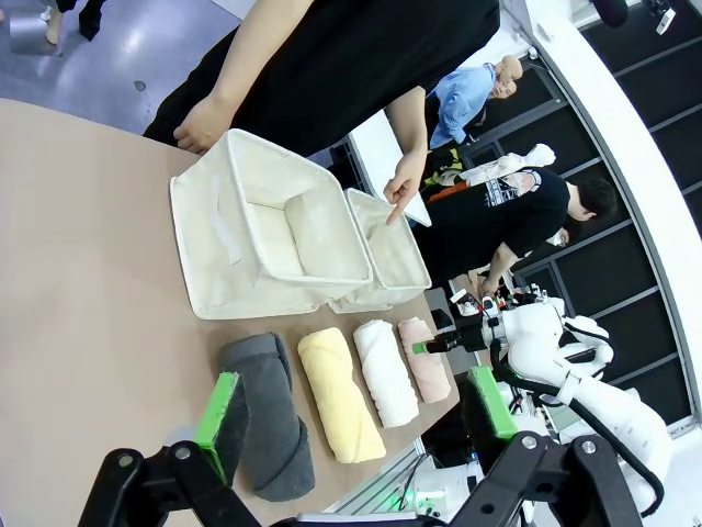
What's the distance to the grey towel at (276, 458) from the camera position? Approximately 42 cm.
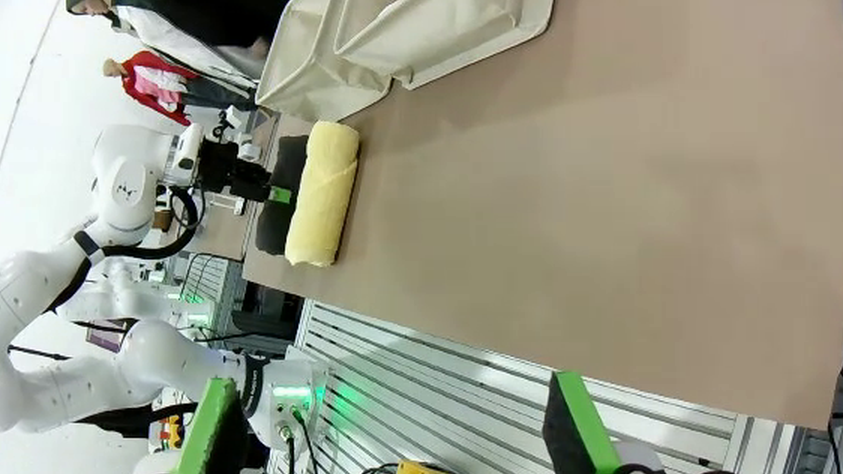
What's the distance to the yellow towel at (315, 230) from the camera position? Approximately 78 cm.
